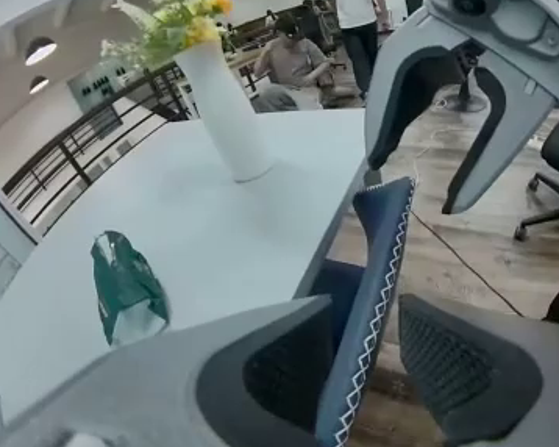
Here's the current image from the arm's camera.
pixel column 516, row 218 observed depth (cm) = 77.3
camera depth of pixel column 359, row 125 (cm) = 44.1
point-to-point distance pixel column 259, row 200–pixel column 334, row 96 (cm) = 259.1
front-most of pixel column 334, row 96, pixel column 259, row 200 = pixel column 259, row 200
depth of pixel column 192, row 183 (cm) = 53.0
